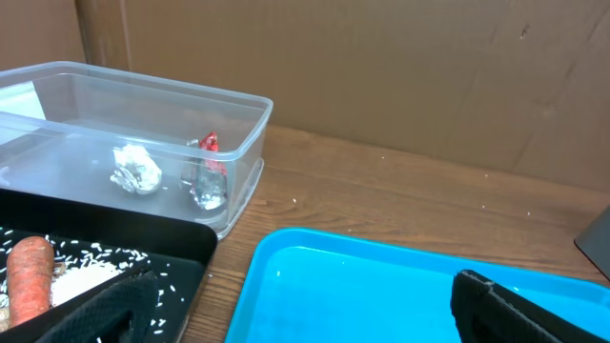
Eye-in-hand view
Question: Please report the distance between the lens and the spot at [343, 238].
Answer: 0.338m

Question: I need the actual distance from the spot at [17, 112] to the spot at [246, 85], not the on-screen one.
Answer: 0.342m

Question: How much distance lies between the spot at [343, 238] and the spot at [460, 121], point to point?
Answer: 0.379m

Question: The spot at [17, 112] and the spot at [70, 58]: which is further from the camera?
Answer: the spot at [70, 58]

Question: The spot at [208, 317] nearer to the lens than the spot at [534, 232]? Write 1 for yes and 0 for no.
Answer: 1

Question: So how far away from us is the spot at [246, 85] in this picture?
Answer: 0.603m

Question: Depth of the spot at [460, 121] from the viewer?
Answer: 0.572m

